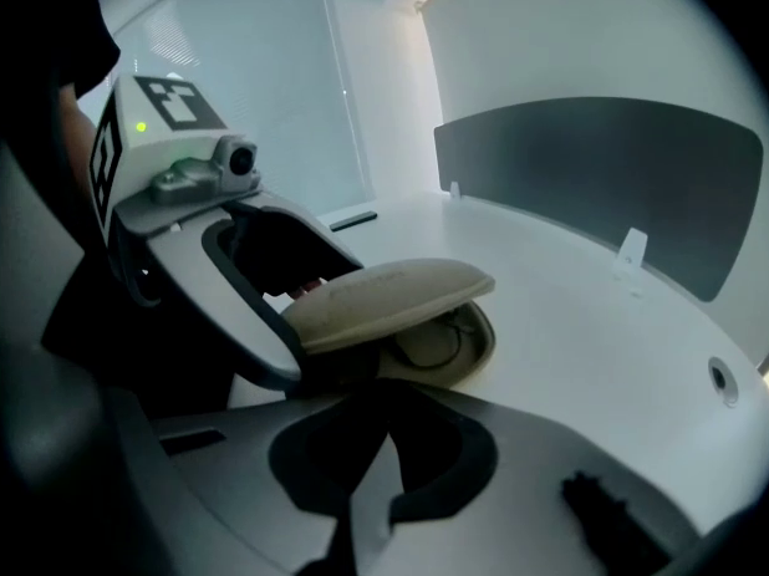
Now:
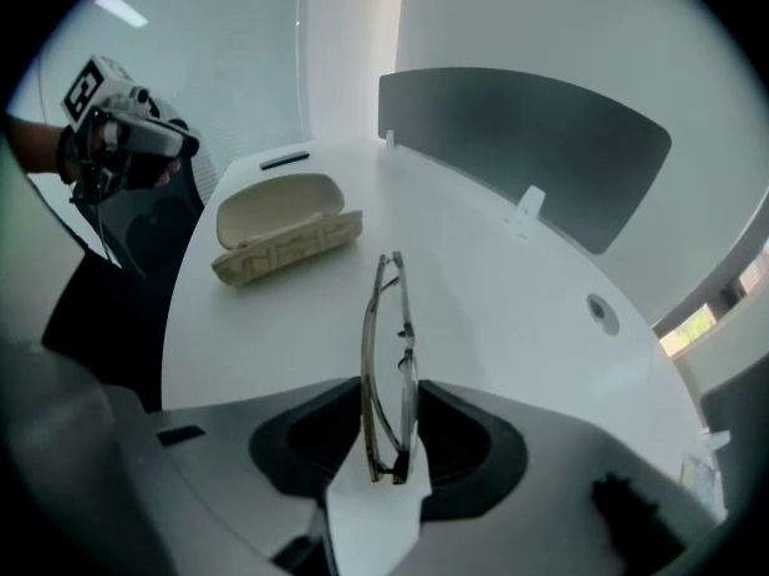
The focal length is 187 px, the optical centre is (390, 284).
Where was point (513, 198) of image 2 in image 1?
[611, 244]
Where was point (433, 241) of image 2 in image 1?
[548, 321]
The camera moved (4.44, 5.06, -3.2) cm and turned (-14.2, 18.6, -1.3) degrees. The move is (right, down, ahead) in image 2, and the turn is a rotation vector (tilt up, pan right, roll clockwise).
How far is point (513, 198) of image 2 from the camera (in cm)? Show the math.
Same point in image 1: (611, 244)
Lens distortion: too large to triangulate
Estimated depth ≈ 32.4 cm
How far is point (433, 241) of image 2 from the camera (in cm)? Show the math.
Same point in image 1: (548, 321)
Lens distortion: too large to triangulate
Estimated depth ≈ 23.5 cm
